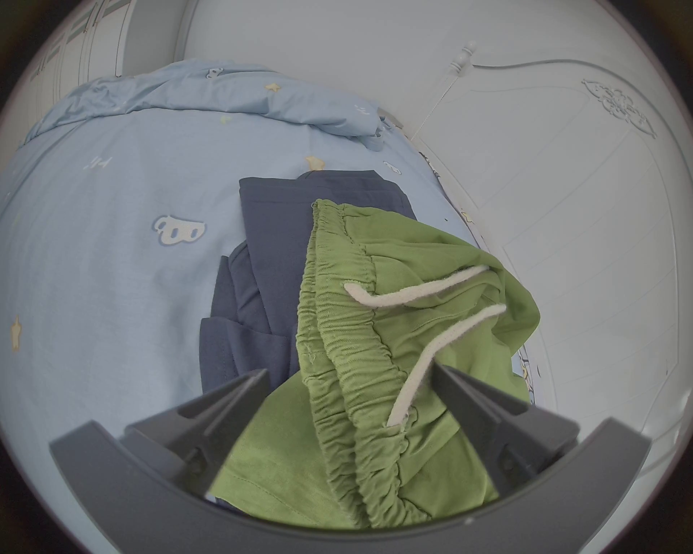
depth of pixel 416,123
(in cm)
69.4
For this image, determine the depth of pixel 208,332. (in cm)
10.6
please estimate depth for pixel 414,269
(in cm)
10.6
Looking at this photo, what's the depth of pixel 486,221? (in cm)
40.7
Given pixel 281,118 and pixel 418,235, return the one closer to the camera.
pixel 418,235
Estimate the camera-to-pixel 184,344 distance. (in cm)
9.7
